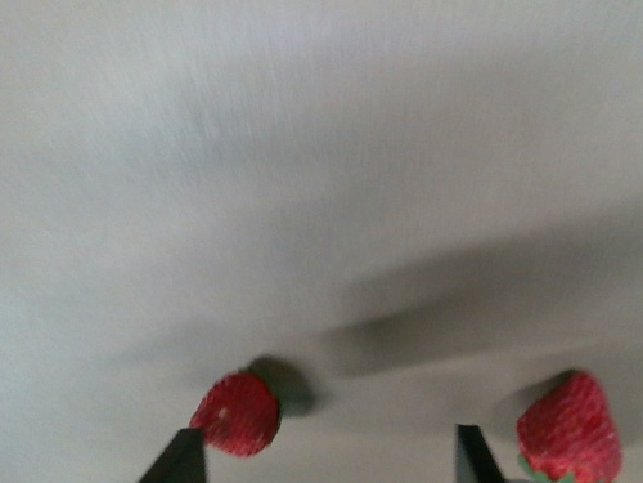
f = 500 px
[INFO] depth at the red strawberry at 570,445: 16 cm.
[INFO] the red strawberry at 570,445 left/right from fingers: 8 cm to the right.
